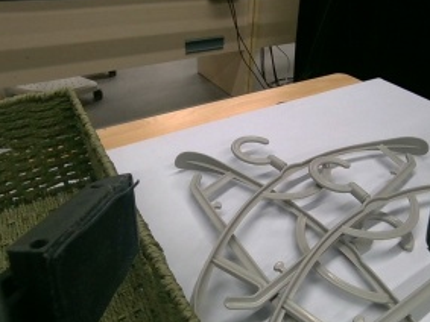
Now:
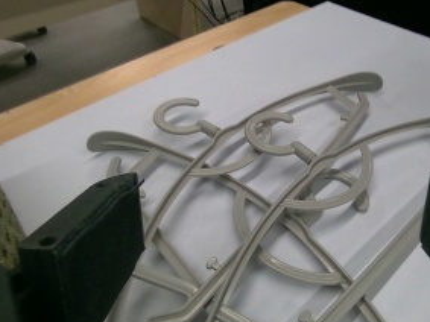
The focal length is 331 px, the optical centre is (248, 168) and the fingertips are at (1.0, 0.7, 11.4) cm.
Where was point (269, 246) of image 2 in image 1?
[326, 263]
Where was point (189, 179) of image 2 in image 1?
[259, 200]
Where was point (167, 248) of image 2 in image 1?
[241, 251]
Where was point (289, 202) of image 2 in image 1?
[345, 229]
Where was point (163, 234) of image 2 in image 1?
[237, 240]
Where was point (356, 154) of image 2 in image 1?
[403, 202]
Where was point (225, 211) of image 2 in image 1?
[287, 231]
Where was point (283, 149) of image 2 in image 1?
[341, 187]
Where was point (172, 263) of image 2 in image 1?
[244, 263]
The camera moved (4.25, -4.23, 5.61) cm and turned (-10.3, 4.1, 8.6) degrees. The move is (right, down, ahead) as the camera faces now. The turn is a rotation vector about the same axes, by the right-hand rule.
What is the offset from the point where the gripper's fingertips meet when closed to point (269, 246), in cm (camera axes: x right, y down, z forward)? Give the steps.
In image 1: (326, 263)
Lens distortion: small
With the camera's turn undone = (326, 263) rotated by (10.3, -4.1, -8.6) degrees = (308, 190)
Parallax in y = 190 - 246 = -56 px
Pixels from centre = 190 - 168 = 22 px
Depth = (focal length * move down - pixels from centre * move ahead) / parallax = (331 * (-4.23) - 22 * 5.61) / (-56) = (-1400.13 - 123.42) / (-56) = -1523.55 / (-56) = 27.2 cm
Right of the camera = (x - centre x) * depth / focal length = (269 - 248) * 27.2 / 331 = 1.7 cm
Down from the camera = (y - centre y) * depth / focal length = (246 - 168) * 27.2 / 331 = 6.4 cm
Offset = (right, down, depth) - fingertips = (1.7, 6.4, 27.2) - (1.0, 0.7, 11.4) = (0.7, 5.7, 15.8) cm
Between the fingers? no
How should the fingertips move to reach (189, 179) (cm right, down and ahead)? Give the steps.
In image 1: (259, 200)
Lens distortion: small
With the camera's turn undone = (259, 200) rotated by (10.3, -4.1, -8.6) degrees = (236, 140)
Parallax in x = 236 - 189 = 47 px
Pixels from centre = 236 - 248 = -12 px
Depth = (focal length * move right - pixels from centre * move ahead) / parallax = (331 * 4.25 - (-12) * 5.61) / 47 = (1406.75 - (-67.32)) / 47 = 1474.07 / 47 = 31.4 cm
Right of the camera = (x - centre x) * depth / focal length = (189 - 248) * 31.4 / 331 = -5.6 cm
Down from the camera = (y - centre y) * depth / focal length = (179 - 168) * 31.4 / 331 = 1.0 cm
Offset = (right, down, depth) - fingertips = (-5.6, 1.0, 31.4) - (1.0, 0.7, 11.4) = (-6.6, 0.3, 20.0) cm
Between the fingers? no
